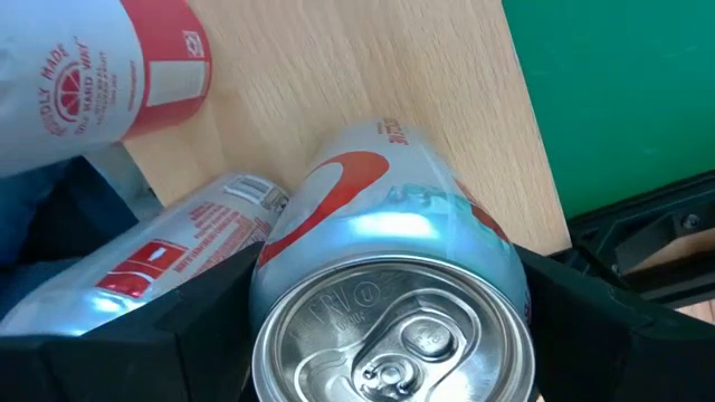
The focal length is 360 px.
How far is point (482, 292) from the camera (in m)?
0.07
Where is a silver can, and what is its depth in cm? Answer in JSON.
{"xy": [391, 292], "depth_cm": 7.3}
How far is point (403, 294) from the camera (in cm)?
7.4
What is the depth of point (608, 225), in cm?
21.6
